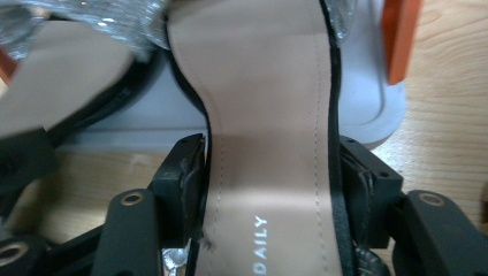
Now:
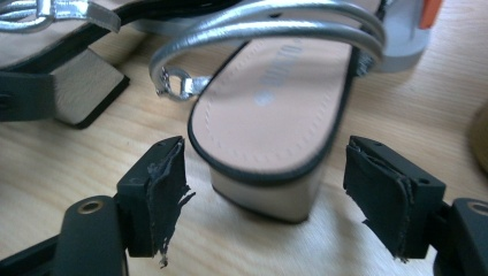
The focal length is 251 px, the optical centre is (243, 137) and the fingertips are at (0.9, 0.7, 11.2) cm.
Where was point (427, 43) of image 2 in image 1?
[404, 109]
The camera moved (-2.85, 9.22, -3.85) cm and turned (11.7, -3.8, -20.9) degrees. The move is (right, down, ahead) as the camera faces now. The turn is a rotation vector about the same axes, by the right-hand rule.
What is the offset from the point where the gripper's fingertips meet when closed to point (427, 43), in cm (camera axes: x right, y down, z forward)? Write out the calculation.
Same point in image 1: (404, 109)
Lens distortion: small
Corrected for the turn = (404, 109) rotated by (-11.7, 3.8, 20.9) degrees = (422, 226)
Disparity in y = 226 − 43 = 183 px
Pixels from centre = 226 − 137 = 89 px
Depth = (focal length × move down − pixels from centre × move ahead) ÷ disparity = (251 × 9.22 − 89 × (-3.85)) ÷ 183 = (2314.22 − (-342.65)) ÷ 183 = 2656.87 ÷ 183 = 14.5 cm
Right of the camera ≈ 10.8 cm
Down from the camera ≈ -5.5 cm
From the fingertips = (right, down, depth) − fingertips = (10.8, -5.5, 14.5) − (0.9, 0.7, 11.2) = (9.9, -6.2, 3.3) cm
Between the fingers? no
